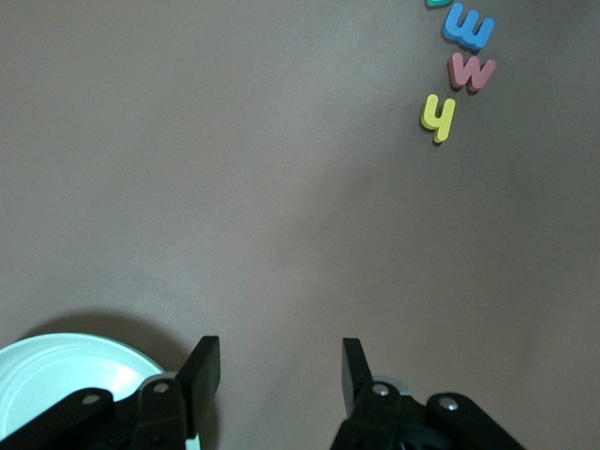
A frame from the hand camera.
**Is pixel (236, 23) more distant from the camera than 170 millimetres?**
Yep.

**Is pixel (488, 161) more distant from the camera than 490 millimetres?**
Nope.

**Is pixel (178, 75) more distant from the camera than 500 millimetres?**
Nope.

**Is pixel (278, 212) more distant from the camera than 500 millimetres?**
Nope.

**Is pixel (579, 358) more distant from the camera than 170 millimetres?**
Yep.

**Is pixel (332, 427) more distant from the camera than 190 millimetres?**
Yep.

